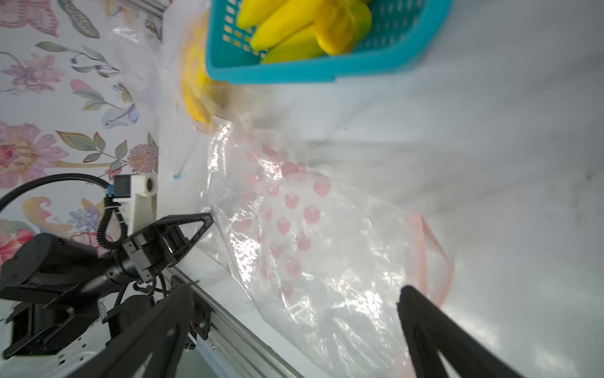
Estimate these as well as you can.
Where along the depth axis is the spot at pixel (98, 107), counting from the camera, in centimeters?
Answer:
Approx. 61.8 centimeters.
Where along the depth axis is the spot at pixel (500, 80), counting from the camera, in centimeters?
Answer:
Approx. 17.2 centimeters.
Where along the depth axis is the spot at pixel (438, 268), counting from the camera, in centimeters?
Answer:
Approx. 19.8 centimeters.
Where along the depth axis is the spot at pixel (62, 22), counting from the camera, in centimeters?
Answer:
Approx. 54.8 centimeters.
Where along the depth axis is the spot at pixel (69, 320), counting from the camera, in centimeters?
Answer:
Approx. 27.0 centimeters.
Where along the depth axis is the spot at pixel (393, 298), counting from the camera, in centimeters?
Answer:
Approx. 22.3 centimeters.
